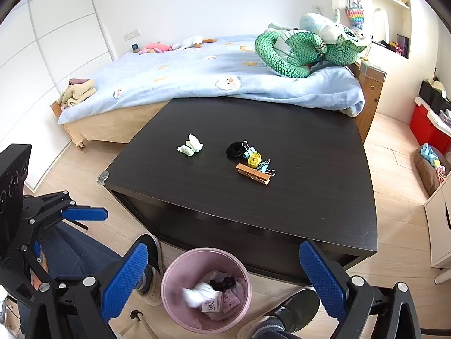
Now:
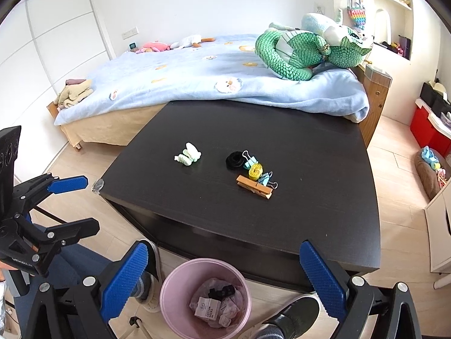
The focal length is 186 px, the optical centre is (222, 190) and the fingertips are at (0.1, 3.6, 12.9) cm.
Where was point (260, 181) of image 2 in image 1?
[258, 168]
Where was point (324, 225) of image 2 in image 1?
[321, 211]
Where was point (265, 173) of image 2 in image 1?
[264, 161]
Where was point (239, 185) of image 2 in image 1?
[239, 172]
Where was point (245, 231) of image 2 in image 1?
[245, 215]
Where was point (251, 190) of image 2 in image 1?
[250, 176]
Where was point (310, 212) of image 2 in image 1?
[307, 197]
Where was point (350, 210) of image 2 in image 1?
[346, 196]
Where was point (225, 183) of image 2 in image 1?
[225, 171]
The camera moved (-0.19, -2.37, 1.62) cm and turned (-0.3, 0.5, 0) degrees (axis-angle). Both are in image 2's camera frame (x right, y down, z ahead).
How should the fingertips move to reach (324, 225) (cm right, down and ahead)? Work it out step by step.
Match in image 1: (321, 211)
Lens distortion: too large to triangulate
Depth ≈ 24.5 cm
Right of the camera ≈ 15.4 cm
Down from the camera ≈ 5.3 cm
Offset = (right, down, depth) - fingertips = (15.4, 5.3, 24.5) - (0.1, 3.6, 12.9) = (15.3, 1.7, 11.6) cm
Between the fingers? no
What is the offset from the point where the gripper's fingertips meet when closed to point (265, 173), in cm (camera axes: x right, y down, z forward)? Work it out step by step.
Match in image 1: (264, 161)
Lens distortion: small
Corrected for the turn = (264, 161) rotated by (0.3, -0.5, 0) degrees = (262, 160)
Parallax in y = 160 - 173 = -13 px
Pixels from centre = 160 - 190 = -30 px
Depth = (focal length × move down - pixels from centre × move ahead) / parallax = (186 × (-2.37) - (-30) × 1.62) / (-13) = (-440.82 - (-48.6)) / (-13) = -392.22 / (-13) = 30.2 cm
Right of the camera ≈ 7.2 cm
Down from the camera ≈ -2.8 cm
Offset = (right, down, depth) - fingertips = (7.2, -2.8, 30.2) - (0.1, 3.6, 12.9) = (7.1, -6.4, 17.3) cm
Between the fingers? no
